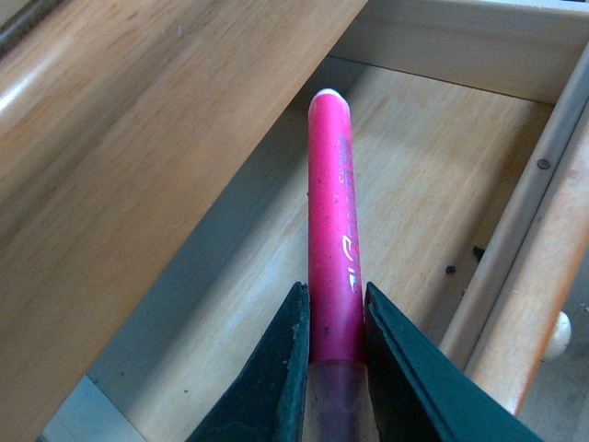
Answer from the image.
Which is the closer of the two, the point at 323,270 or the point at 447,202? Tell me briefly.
The point at 323,270 is closer to the camera.
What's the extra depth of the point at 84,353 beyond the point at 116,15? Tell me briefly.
About 3.4 cm.
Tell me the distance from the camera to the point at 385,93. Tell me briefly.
It's 31.8 cm away.
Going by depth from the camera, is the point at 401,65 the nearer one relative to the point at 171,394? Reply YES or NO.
NO
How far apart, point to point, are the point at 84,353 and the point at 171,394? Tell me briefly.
Estimated: 14.7 cm.
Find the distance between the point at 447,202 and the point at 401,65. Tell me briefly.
Estimated: 13.4 cm.
